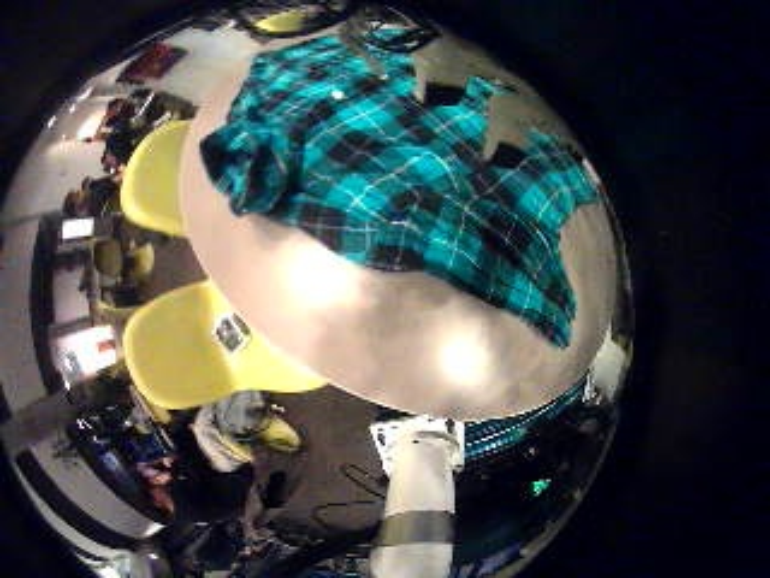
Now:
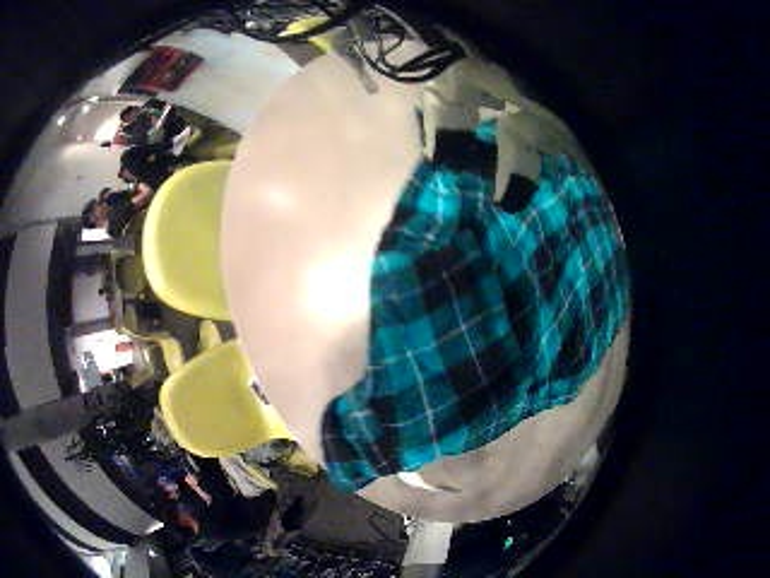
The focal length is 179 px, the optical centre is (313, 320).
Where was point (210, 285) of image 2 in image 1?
[175, 204]
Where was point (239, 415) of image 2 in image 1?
[205, 363]
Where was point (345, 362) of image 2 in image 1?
hidden
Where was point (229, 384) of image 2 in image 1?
[195, 330]
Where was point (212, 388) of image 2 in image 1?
[178, 332]
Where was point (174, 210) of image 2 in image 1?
[155, 154]
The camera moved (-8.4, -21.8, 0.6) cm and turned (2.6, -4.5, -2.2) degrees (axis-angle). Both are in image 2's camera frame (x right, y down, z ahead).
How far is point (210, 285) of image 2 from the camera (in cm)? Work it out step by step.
Match in image 1: (175, 204)
Lens distortion: too large to triangulate
Depth ≈ 37.2 cm
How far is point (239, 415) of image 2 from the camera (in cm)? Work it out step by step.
Match in image 1: (205, 363)
Lens distortion: too large to triangulate
Depth ≈ 68.9 cm
